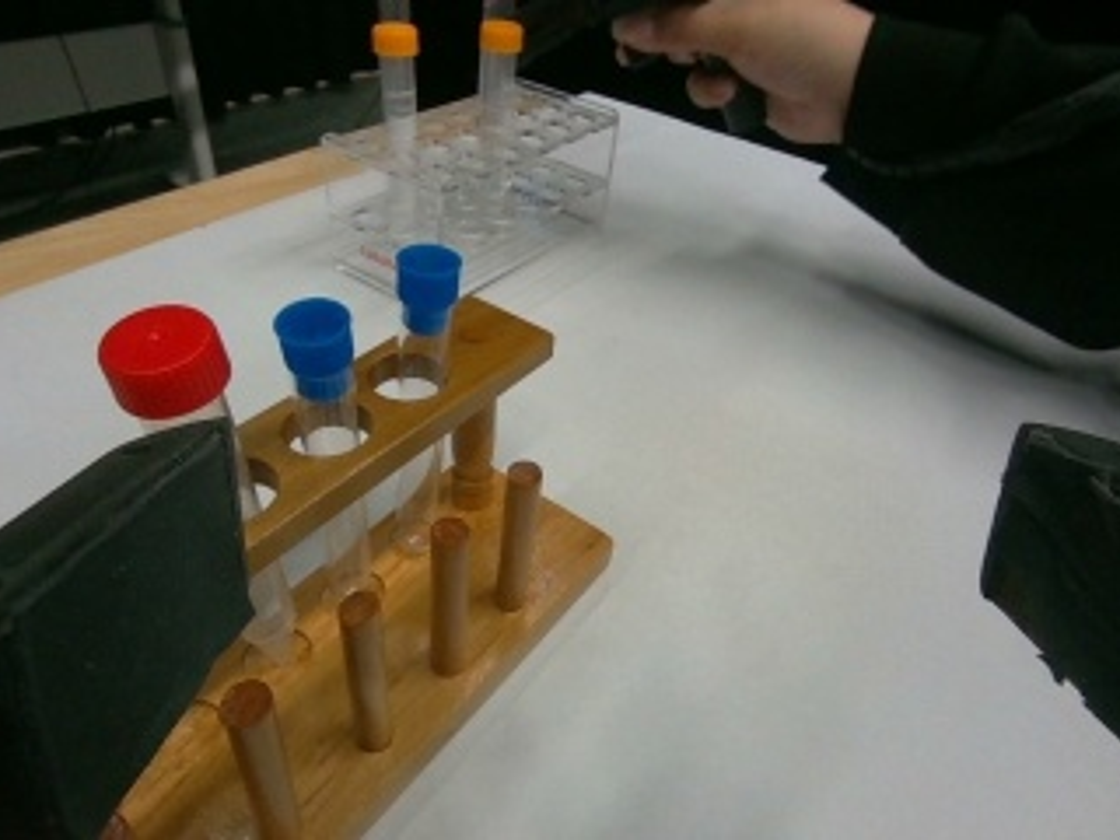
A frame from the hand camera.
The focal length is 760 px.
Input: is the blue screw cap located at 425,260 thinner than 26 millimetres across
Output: yes
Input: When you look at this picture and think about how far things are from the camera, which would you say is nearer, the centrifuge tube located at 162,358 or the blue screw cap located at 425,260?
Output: the centrifuge tube
